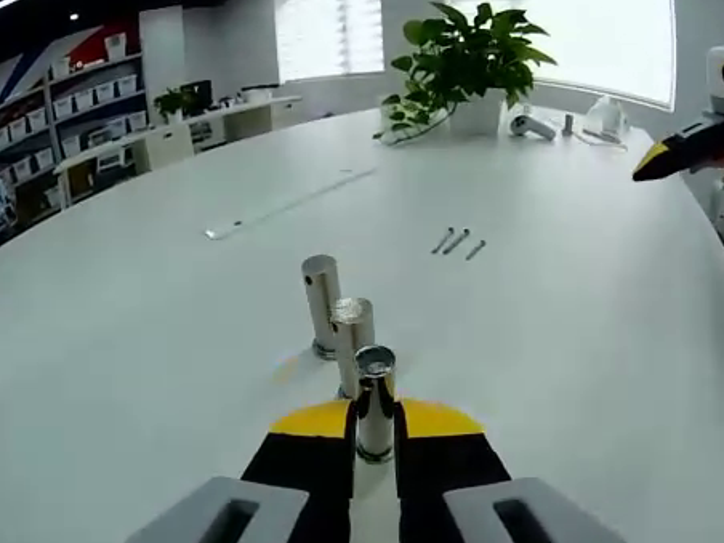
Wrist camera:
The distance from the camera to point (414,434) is 3.4 inches.
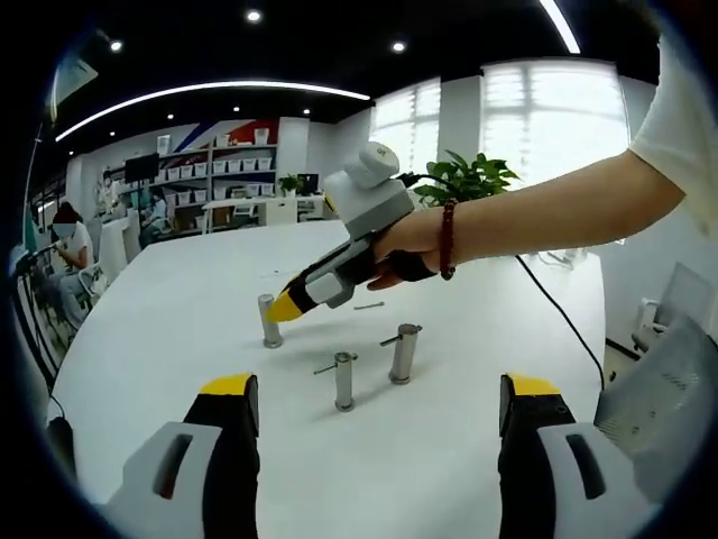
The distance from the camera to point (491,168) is 28.0 inches.
